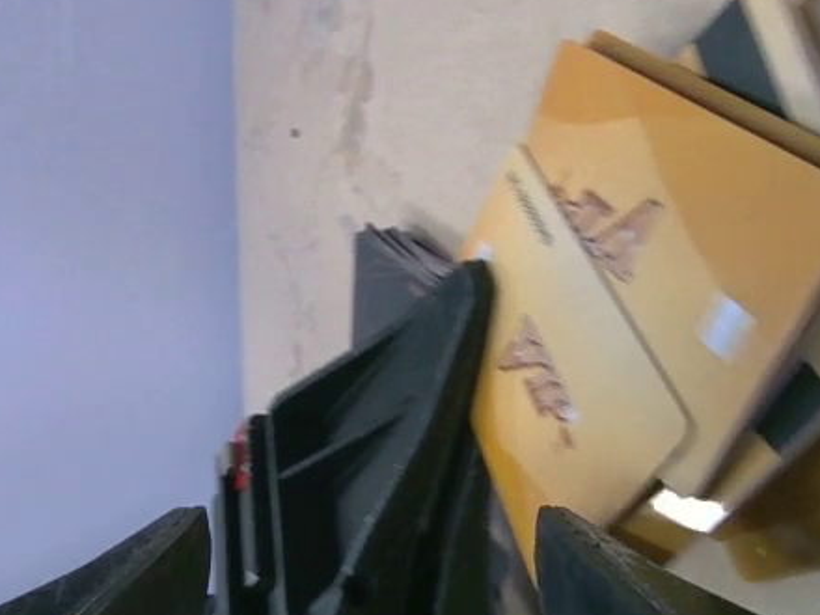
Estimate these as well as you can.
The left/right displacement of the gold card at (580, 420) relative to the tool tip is 0.040 m right.
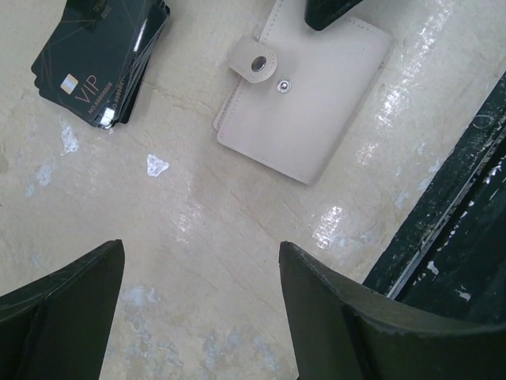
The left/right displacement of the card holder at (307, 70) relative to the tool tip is 0.069 m right.
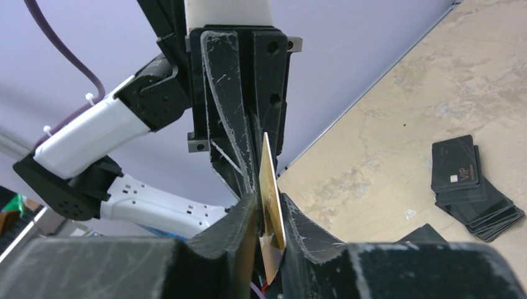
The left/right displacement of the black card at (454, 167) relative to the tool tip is 0.271 m right.
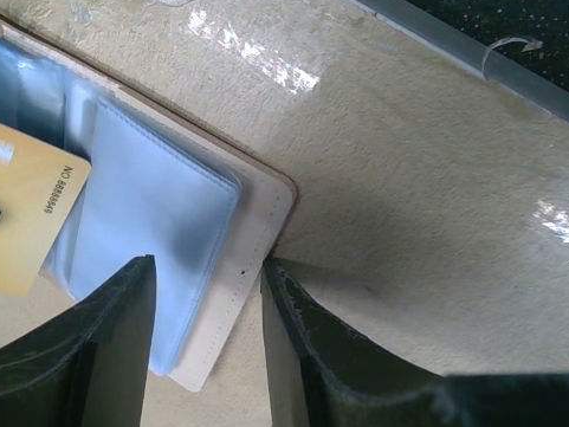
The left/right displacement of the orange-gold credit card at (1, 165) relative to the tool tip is 0.065 m left.
